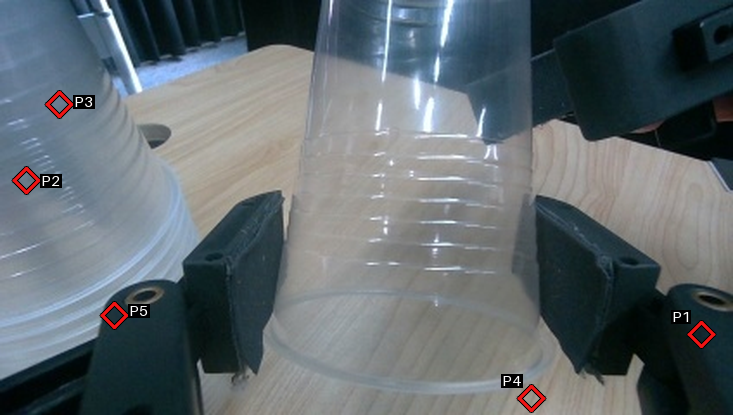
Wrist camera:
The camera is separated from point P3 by 3.1 in.
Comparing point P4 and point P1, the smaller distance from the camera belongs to point P1.
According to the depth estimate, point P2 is 3.0 in from the camera.
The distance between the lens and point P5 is 2.4 in.
